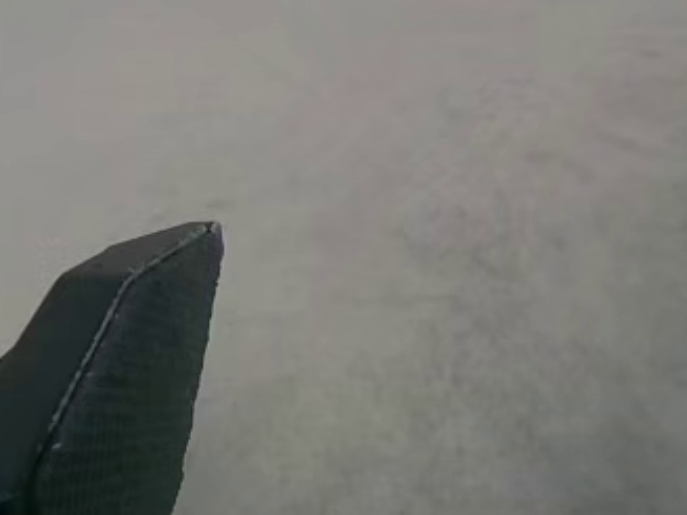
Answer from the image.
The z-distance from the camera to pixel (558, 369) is 0.160 m.
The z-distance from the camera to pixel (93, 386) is 0.069 m.
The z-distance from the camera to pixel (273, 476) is 0.150 m.
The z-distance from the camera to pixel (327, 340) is 0.175 m.
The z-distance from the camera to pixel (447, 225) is 0.199 m.
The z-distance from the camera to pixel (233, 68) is 0.268 m.
